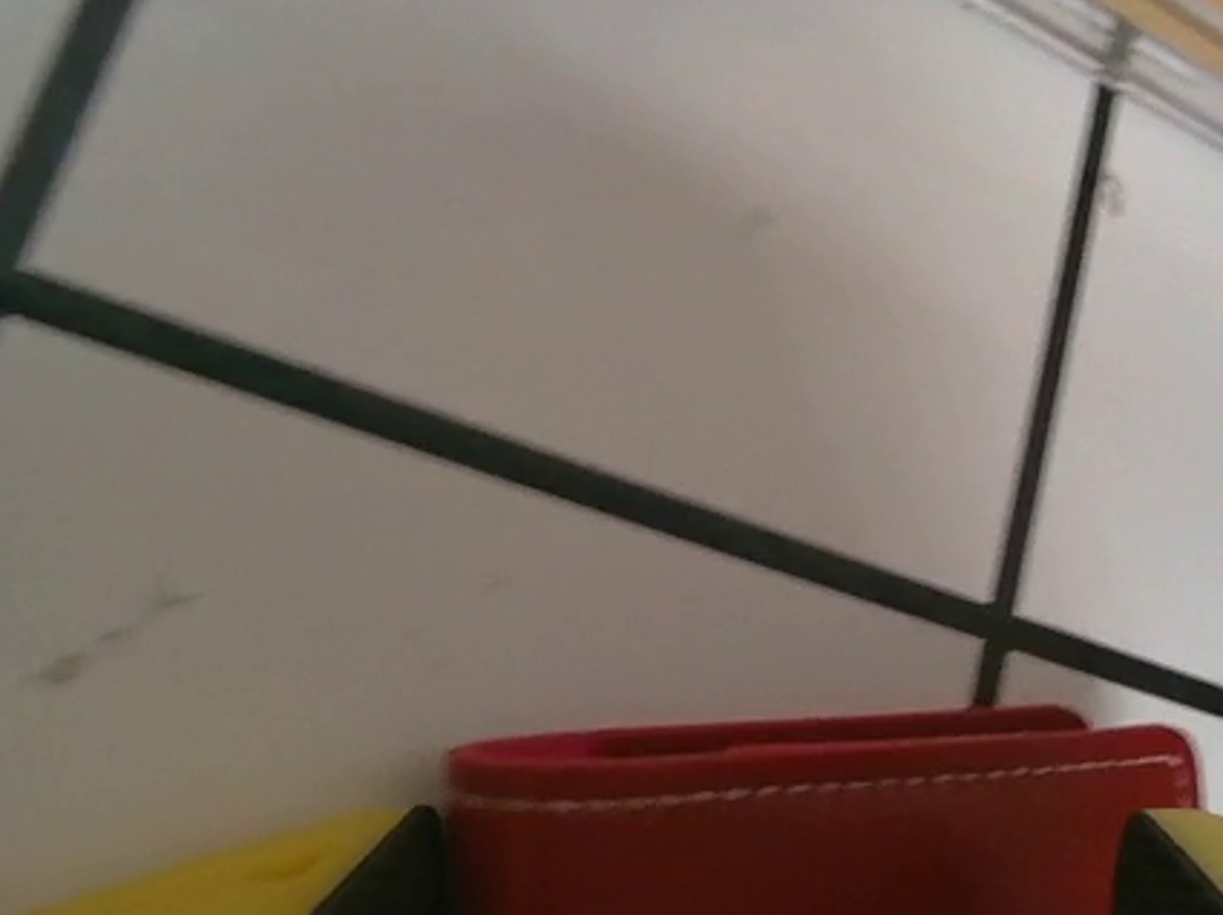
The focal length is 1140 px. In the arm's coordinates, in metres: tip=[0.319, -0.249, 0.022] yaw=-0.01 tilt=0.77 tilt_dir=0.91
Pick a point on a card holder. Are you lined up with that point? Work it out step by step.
Card holder: pixel (772, 844)
Spot straight below the gripper: (772, 857)
Offset right in the picture ≈ 0.000 m
Offset up in the picture ≈ 0.001 m
Picture right, in the arm's axes = (cos(yaw), sin(yaw)) = (cos(-0.01), sin(-0.01)) = (1.000, -0.010)
Picture up, in the arm's axes = (-sin(yaw), cos(yaw)) = (0.010, 1.000)
Move = offset right · picture right + offset up · picture up = 0.000 · (1.000, -0.010) + 0.001 · (0.010, 1.000) = (0.000, 0.001) m
Target = tip + move = (0.319, -0.249) + (0.000, 0.001) = (0.319, -0.248) m
Length of the move = √(0.000² + 0.001²) = 0.001 m
Lined up (within 0.02 m)? 0.001 < 0.02, so yes
